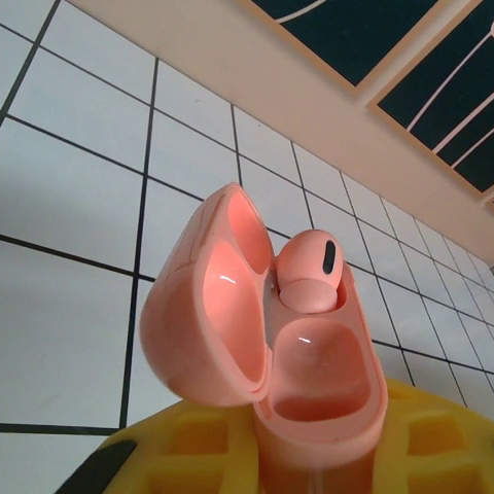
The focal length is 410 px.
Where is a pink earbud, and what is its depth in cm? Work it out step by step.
Pixel: (310, 261)
Edge pixels: (275, 265), (340, 276)
Size in the image = sqrt((340 - 275)^2 + (276 - 265)^2) = 66 px
Physical size ≈ 1.4 cm
Distance = focal length * physical size / size in the image = 410 * 1.4 / 66 = 8.7 cm
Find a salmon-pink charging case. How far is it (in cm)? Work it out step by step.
Pixel: (317, 388)
Edge pixels: (167, 260), (383, 418)
Size in the image = sqrt((383 - 167)^2 + (418 - 260)^2) = 268 px
Physical size ≈ 4.2 cm
Distance = focal length * physical size / size in the image = 410 * 4.2 / 268 = 6.4 cm
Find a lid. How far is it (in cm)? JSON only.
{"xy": [203, 339], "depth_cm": 5.6}
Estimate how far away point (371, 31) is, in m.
0.48
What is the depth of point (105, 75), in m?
0.37
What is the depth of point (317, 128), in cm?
56.7
